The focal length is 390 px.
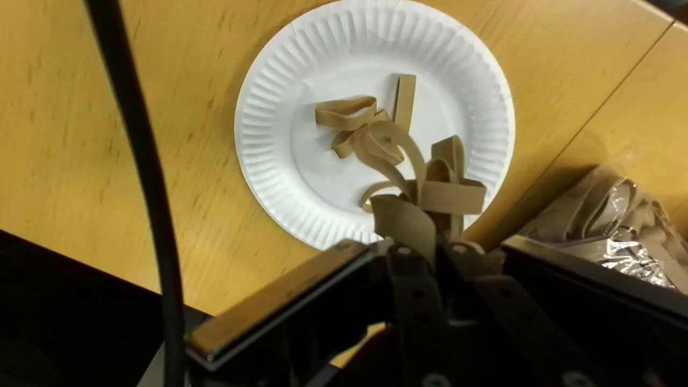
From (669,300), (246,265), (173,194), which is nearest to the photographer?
(669,300)

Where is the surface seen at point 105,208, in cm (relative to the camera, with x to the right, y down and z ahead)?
(-24.4, 1.6, 40.5)

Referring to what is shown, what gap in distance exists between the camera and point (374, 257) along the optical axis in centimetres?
12.3

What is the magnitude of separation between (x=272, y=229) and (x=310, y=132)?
0.115 metres

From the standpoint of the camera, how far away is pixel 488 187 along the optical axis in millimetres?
330

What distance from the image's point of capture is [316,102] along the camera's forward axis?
0.324 m

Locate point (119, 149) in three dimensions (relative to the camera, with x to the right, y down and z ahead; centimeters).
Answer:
(-20.9, -4.1, 36.9)

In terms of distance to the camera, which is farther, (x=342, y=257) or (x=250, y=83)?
(x=250, y=83)

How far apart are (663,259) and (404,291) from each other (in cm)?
26.5

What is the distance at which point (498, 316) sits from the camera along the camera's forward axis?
3.44 inches

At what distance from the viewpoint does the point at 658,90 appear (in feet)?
0.954

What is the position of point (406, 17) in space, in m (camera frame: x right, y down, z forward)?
(0.044, -0.123, 0.276)

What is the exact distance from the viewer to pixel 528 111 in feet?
1.012

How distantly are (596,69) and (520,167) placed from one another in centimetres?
9.0

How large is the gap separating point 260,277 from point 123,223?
152 mm

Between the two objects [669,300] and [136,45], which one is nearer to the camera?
[669,300]

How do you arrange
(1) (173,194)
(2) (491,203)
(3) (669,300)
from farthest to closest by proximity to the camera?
(1) (173,194) → (2) (491,203) → (3) (669,300)

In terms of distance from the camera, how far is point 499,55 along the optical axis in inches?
11.44

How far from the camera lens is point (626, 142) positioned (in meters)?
0.312

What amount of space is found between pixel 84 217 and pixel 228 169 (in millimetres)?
178

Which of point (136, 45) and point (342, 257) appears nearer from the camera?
point (342, 257)

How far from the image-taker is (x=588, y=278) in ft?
0.347

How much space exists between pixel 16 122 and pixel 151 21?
6.94 inches
